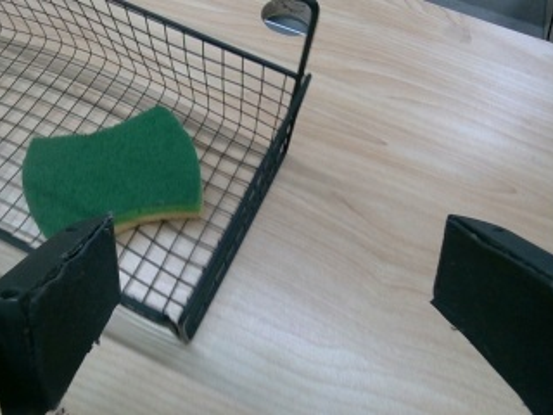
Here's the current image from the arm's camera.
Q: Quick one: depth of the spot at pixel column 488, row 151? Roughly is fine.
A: I'd say 12 in.
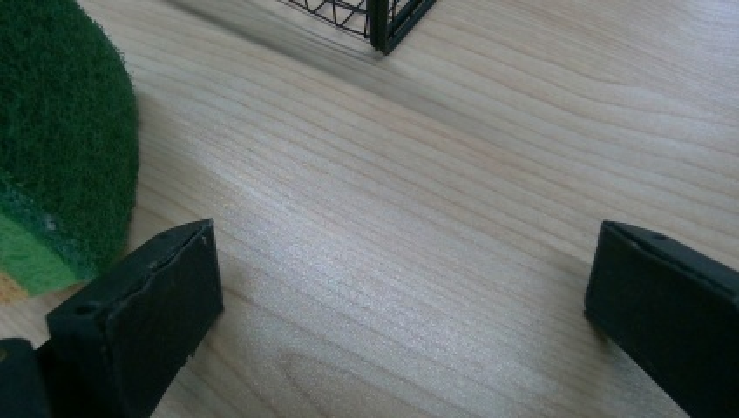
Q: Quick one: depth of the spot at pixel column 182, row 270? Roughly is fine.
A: I'd say 3 in.
